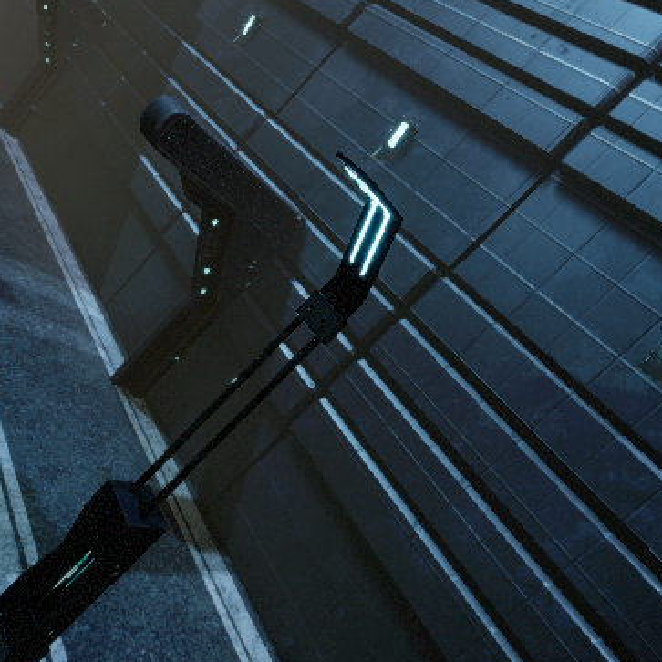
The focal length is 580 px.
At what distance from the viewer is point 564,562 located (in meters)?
7.31

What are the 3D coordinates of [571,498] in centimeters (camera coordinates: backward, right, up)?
(-752, 303, -212)

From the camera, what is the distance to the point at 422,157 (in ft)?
34.9

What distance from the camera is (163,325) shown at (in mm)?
11194

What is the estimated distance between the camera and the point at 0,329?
9880 mm

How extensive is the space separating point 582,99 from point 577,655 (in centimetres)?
780

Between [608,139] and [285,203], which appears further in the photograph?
[285,203]

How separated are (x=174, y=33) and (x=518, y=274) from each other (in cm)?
1234

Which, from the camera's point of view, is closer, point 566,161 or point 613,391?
point 613,391

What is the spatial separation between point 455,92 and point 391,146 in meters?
1.43

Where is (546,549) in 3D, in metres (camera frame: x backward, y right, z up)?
(-7.45, 2.69, -2.75)

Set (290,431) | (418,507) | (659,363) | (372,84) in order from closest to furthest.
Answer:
1. (659,363)
2. (418,507)
3. (290,431)
4. (372,84)

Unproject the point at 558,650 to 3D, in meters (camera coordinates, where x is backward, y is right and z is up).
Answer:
(-7.04, 2.69, -3.79)

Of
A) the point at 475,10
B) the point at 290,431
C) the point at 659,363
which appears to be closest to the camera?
the point at 659,363

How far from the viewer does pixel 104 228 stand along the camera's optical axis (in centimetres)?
1485

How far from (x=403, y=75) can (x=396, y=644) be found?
32.6 feet

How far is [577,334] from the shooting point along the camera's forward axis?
8.34 m

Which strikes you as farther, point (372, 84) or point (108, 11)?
point (108, 11)

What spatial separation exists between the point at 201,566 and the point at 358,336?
448 centimetres

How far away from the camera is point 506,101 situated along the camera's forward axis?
32.5 ft

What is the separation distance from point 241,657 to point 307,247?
687cm

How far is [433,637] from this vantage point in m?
7.75

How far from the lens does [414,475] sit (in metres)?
8.58
